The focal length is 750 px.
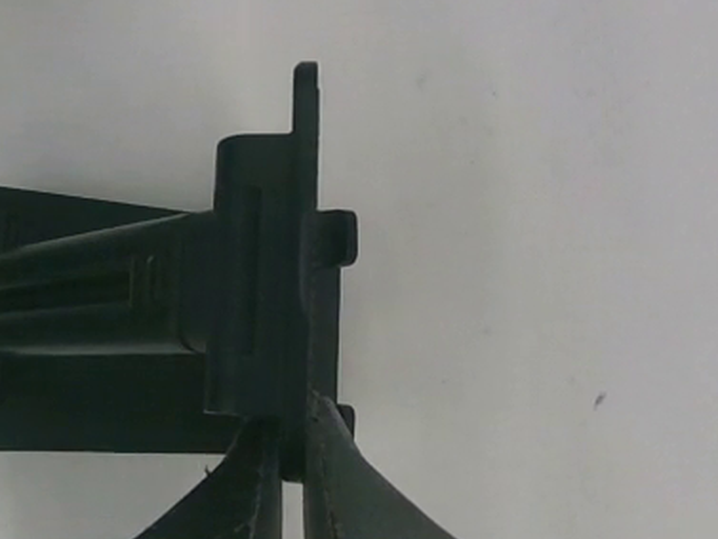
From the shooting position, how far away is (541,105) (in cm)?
28.4

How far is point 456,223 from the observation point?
10.40 inches

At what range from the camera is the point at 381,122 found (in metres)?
0.261

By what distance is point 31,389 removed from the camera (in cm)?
18.3

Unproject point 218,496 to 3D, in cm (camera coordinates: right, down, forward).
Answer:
(-1.8, 2.9, 9.3)

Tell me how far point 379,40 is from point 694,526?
0.687ft

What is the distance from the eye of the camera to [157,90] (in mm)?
237

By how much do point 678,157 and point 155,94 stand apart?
19.9 centimetres

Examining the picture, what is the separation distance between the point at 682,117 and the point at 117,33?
214 millimetres

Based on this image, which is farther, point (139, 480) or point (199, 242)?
point (139, 480)

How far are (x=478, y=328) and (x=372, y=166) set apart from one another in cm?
6.7

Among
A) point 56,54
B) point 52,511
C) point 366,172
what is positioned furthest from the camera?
point 366,172

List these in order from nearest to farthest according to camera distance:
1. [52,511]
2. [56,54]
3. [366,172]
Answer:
1. [52,511]
2. [56,54]
3. [366,172]

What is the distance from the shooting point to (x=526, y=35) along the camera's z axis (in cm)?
28.7

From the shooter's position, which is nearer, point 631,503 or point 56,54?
point 56,54

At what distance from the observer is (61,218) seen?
0.648ft

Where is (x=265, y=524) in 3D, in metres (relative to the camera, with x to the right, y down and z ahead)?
(-0.011, 0.030, 0.086)

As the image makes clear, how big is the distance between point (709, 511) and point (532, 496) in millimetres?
75

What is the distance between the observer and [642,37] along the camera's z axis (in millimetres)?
305

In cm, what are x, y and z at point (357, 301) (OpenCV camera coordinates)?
(-0.1, 1.1, 24.7)

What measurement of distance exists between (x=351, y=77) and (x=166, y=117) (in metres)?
0.065

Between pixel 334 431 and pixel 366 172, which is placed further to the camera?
pixel 366 172

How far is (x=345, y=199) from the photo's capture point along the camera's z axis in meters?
0.252
